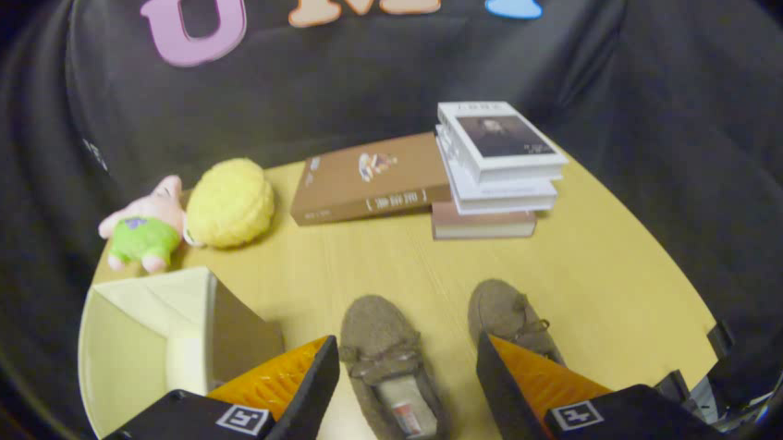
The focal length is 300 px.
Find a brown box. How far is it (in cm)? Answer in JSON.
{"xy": [374, 178], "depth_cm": 49.8}
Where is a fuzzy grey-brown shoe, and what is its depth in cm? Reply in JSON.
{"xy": [502, 315], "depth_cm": 29.3}
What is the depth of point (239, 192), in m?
0.423
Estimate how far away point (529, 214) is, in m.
0.457
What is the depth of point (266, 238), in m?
0.489
